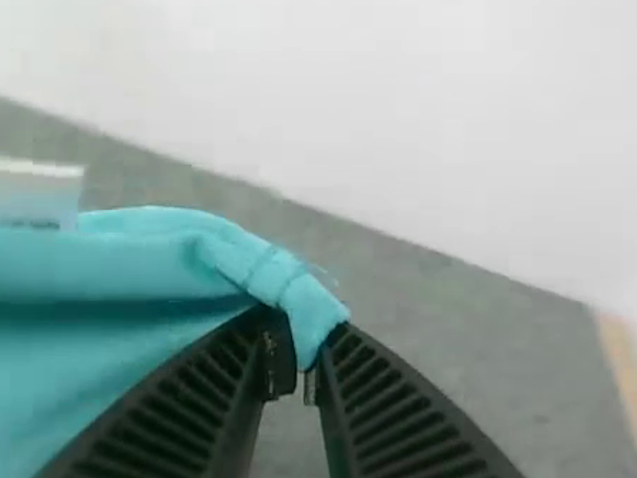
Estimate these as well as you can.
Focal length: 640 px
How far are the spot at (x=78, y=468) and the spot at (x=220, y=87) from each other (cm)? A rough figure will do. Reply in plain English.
The segment joining the spot at (x=78, y=468) and the spot at (x=220, y=87) has a length of 48 centimetres.
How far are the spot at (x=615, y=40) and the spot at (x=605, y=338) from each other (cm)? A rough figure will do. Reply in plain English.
The segment joining the spot at (x=615, y=40) and the spot at (x=605, y=338) has a length of 29 centimetres.
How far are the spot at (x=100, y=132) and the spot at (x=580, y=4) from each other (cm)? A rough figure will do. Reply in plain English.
The segment joining the spot at (x=100, y=132) and the spot at (x=580, y=4) has a length of 40 centimetres.
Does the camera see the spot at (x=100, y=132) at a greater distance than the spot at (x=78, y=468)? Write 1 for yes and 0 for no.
1
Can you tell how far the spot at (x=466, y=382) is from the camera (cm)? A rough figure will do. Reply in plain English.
From where the picture was taken, the spot at (x=466, y=382) is about 51 centimetres away.
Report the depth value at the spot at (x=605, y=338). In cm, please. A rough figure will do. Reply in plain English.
Looking through the camera, the spot at (x=605, y=338) is about 60 centimetres away.
